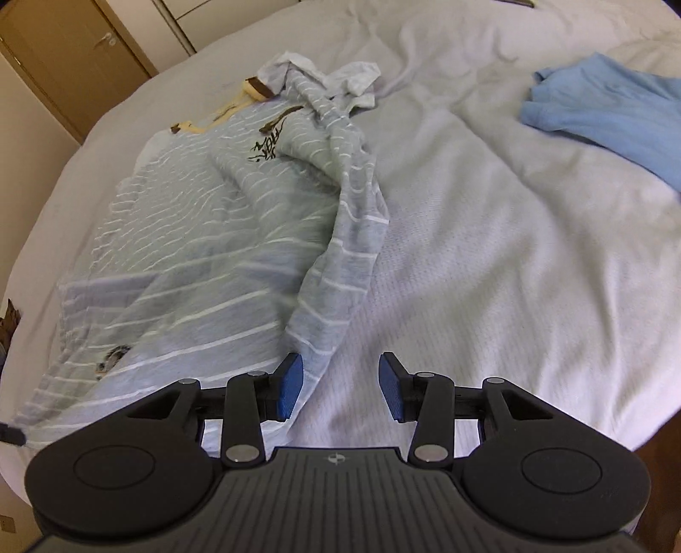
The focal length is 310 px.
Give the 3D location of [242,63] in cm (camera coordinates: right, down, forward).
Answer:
(-17.3, -42.5, 46.4)

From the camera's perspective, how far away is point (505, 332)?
13.3 centimetres

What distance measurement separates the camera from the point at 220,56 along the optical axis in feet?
1.851

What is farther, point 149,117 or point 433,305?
point 149,117

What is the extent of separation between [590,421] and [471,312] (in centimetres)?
8.1

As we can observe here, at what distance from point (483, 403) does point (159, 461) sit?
84 millimetres

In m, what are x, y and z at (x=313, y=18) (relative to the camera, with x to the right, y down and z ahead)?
(-0.044, -0.560, 0.473)

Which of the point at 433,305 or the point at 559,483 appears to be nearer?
the point at 559,483

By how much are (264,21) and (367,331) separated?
0.912 meters

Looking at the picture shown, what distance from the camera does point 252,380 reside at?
0.302ft

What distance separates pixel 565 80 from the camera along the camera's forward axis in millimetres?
181

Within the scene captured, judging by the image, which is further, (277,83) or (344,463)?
(277,83)

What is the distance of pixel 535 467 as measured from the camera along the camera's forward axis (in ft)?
0.152

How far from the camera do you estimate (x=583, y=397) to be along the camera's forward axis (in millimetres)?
101

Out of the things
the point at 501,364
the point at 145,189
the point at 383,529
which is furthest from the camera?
the point at 145,189

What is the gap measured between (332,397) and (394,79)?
12.64 inches

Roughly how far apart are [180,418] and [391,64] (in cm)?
38.8

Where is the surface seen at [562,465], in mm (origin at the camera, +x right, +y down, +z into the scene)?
(46, 35, 45)

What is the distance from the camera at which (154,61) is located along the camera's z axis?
1.564 m

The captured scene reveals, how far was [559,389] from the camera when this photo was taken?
0.350 feet

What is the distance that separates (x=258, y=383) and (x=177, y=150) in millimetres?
386

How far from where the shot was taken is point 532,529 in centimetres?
3.2

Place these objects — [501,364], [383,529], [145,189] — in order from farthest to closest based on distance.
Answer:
1. [145,189]
2. [501,364]
3. [383,529]
